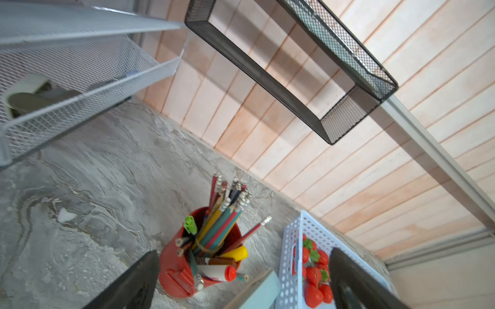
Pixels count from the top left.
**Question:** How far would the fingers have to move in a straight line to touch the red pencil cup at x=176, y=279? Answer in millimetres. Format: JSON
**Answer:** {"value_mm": 186}

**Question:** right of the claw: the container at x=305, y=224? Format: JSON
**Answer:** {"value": true}

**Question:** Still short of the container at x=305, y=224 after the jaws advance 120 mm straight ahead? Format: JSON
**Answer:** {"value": true}

